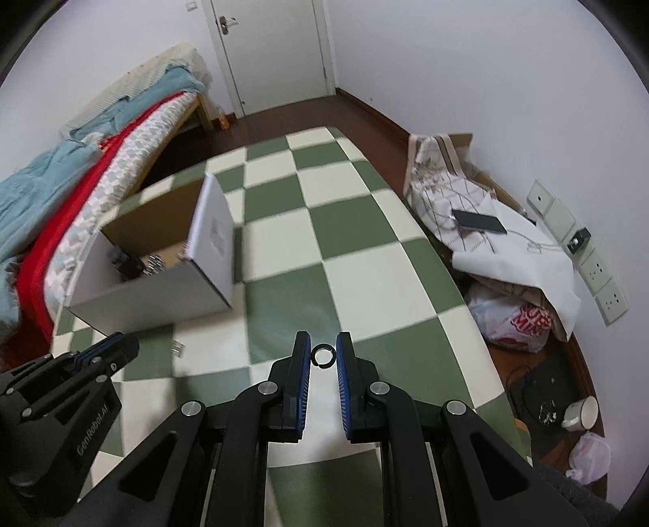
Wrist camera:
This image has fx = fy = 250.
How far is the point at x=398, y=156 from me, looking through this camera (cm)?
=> 114.1 centimeters
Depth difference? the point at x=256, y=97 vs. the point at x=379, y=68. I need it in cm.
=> 70.5 centimeters
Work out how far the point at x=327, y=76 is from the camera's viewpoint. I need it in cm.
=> 173.8 centimeters
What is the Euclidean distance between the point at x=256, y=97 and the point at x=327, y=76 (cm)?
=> 66.4 centimeters
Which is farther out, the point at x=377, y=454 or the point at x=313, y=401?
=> the point at x=313, y=401
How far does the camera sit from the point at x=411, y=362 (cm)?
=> 16.6 centimeters
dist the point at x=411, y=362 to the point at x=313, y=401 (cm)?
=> 7.5 centimeters
